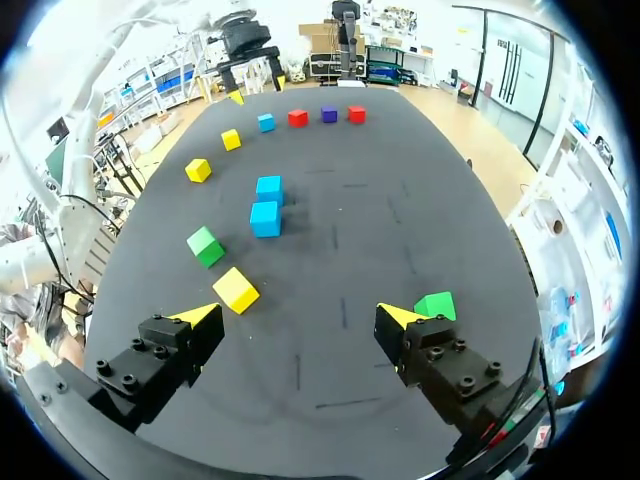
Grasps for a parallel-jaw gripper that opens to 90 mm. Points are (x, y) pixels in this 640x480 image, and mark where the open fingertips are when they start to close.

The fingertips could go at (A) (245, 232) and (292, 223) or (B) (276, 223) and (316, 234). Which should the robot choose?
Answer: A

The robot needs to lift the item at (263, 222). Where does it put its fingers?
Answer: [[248, 225], [289, 223]]

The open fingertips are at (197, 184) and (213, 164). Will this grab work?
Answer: Yes

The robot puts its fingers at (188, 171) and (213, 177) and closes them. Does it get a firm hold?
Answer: Yes

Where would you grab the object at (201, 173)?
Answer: [[191, 185], [210, 163]]

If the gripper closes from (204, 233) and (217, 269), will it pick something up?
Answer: Yes

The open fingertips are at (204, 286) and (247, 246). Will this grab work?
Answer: No

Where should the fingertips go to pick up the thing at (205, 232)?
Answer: [[193, 263], [224, 238]]

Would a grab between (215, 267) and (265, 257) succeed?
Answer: No

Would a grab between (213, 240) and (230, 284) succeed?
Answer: No

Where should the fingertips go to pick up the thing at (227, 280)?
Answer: [[214, 298], [269, 291]]

